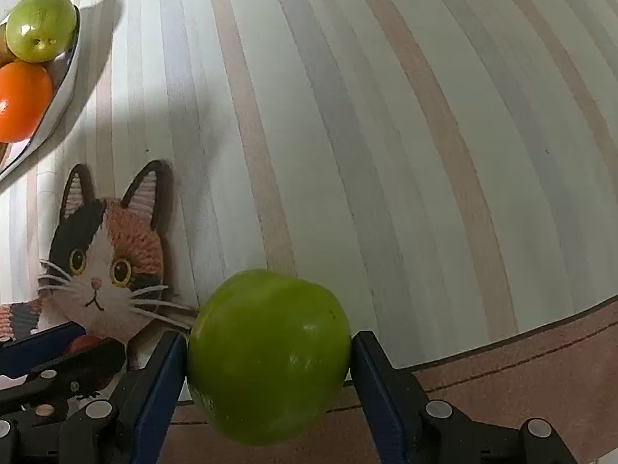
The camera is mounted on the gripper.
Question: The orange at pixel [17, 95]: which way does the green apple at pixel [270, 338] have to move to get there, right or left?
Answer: Left.

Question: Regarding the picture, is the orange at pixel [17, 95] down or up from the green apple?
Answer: Up.

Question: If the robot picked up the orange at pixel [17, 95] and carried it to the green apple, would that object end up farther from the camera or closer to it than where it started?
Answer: Closer.

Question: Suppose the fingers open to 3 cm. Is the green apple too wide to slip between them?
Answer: Yes.

